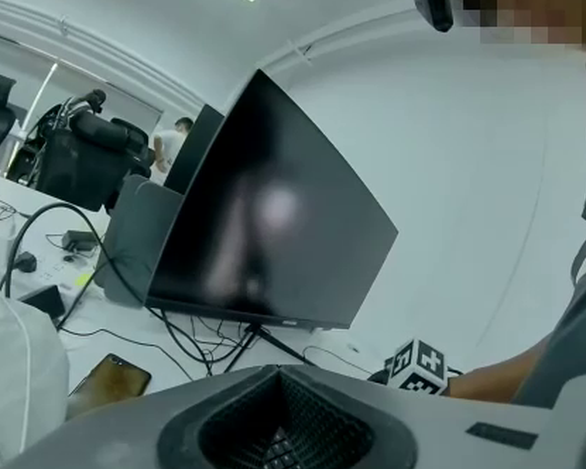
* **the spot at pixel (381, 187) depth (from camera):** 48 in.
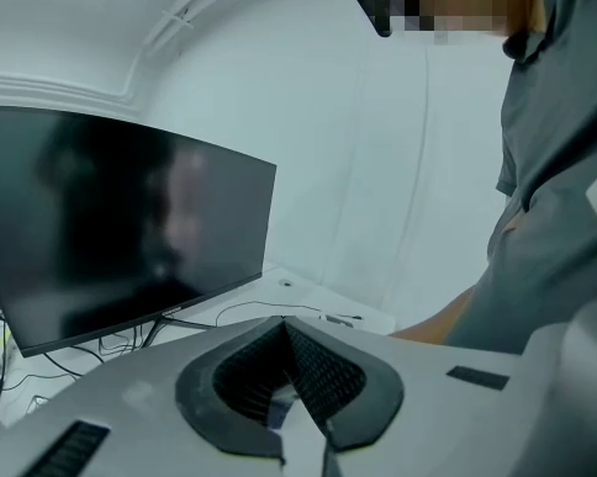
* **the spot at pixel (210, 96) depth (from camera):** 47 in.
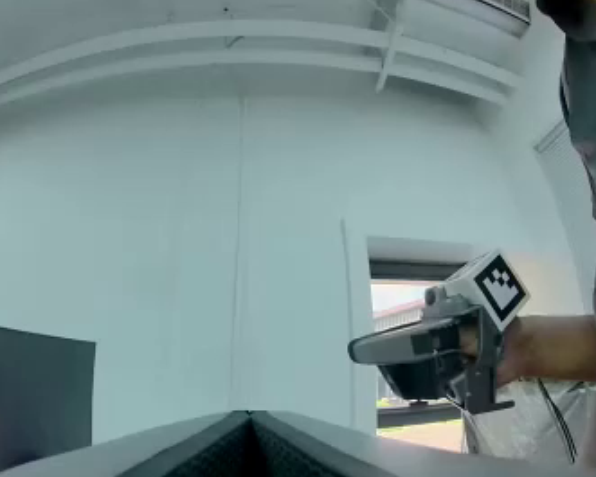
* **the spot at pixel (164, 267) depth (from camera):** 45 in.
